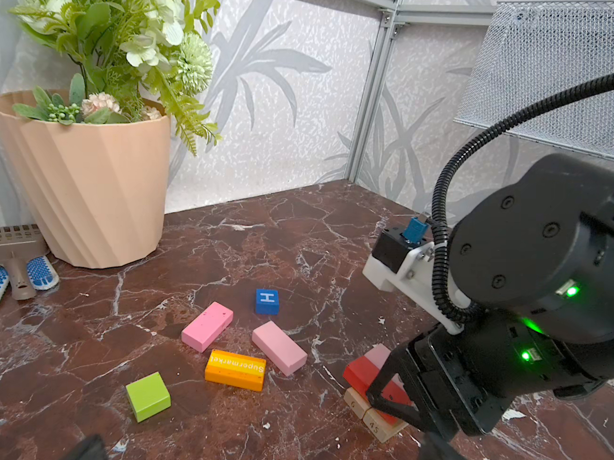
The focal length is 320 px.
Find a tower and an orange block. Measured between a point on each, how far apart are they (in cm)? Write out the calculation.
Tower: at (360, 371), depth ≈ 31.6 cm
Orange block: at (236, 370), depth ≈ 31.6 cm
Difference in the image plane ≈ 12.4 cm
Depth difference = 31.6 - 31.6 = 0.0 cm
Distance = √(difference in the image plane² + depth difference²) = √(12.4² + 0.0²) = 12.4 cm
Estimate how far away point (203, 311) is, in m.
0.400
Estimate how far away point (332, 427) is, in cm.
29.8
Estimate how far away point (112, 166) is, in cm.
35.8
